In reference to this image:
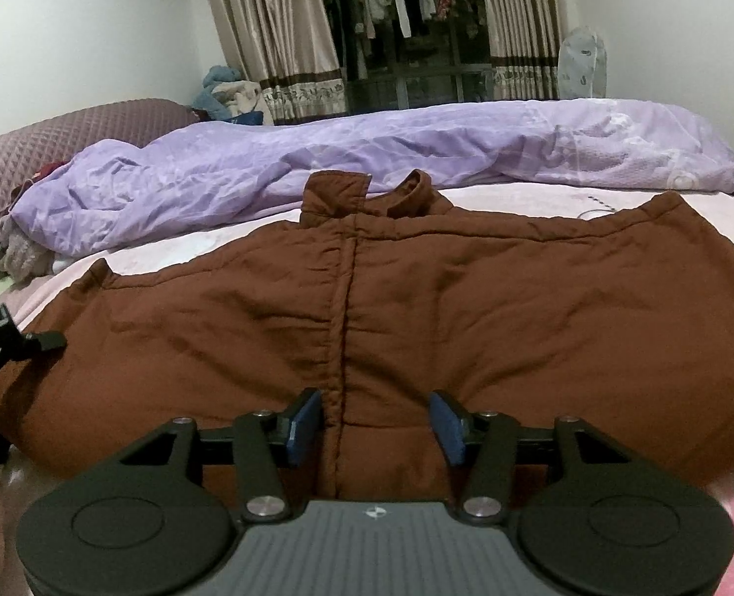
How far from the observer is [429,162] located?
543 millimetres

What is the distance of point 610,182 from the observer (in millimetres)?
443

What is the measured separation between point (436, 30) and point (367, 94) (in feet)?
3.10

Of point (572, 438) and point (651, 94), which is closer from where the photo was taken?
point (572, 438)

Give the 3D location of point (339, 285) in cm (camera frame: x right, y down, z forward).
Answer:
(-1.4, -0.6, 19.0)

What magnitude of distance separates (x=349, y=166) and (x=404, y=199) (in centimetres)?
27.1

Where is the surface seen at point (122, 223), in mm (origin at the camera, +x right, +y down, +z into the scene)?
(-494, -155, 608)

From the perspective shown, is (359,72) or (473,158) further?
(359,72)

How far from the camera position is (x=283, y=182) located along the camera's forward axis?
1.911 feet

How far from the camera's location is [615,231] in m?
0.22

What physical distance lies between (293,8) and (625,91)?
2.23 meters

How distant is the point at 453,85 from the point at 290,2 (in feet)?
5.98

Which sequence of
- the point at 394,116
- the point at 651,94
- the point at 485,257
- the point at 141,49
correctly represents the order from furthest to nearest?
the point at 141,49
the point at 651,94
the point at 394,116
the point at 485,257

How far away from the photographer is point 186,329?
0.17m

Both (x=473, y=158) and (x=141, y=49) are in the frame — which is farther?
(x=141, y=49)

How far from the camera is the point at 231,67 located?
7.690ft

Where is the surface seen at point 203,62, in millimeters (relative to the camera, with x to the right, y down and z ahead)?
(-1354, -1946, 2322)

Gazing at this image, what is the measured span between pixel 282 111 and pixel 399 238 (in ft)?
8.04

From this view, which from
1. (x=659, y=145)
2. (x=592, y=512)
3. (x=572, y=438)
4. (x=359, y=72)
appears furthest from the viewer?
(x=359, y=72)

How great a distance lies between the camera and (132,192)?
0.74m

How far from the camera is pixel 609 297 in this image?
16.7 centimetres

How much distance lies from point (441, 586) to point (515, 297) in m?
0.16

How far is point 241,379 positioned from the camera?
148mm
